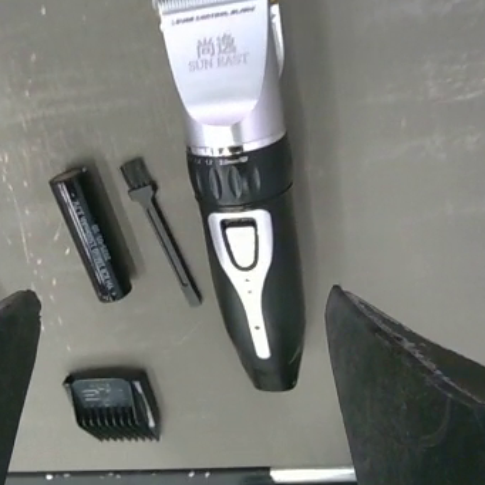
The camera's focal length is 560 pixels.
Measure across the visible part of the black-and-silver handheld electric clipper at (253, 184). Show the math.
Real size ≈ 3.7 cm
Edges: (197, 196), (292, 176)
Size in pixels = √((292 − 197)² + (196 − 176)²) = 97 px
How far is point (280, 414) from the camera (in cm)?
30.6
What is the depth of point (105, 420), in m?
0.318
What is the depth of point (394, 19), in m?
0.207
